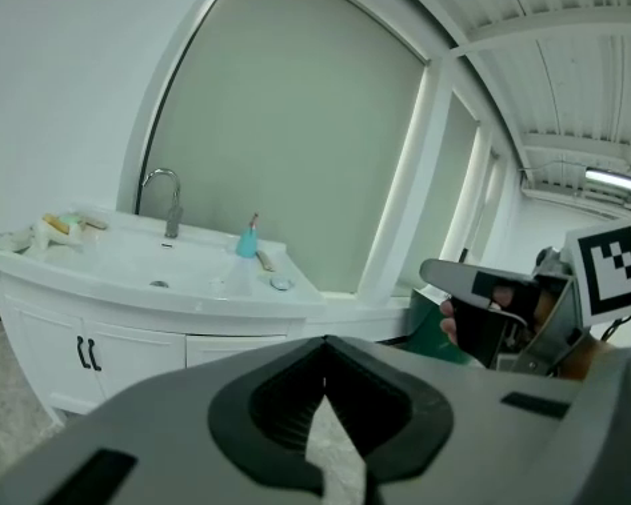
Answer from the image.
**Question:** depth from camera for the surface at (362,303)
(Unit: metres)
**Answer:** 1.544 metres.

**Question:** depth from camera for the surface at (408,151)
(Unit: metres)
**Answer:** 1.304 metres.

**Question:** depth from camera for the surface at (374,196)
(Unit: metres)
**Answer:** 1.380 metres.

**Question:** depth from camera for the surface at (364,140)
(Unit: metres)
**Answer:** 1.192 metres.

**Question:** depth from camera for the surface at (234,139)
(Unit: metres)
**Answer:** 0.899 metres.

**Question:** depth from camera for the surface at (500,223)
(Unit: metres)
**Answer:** 2.217 metres.

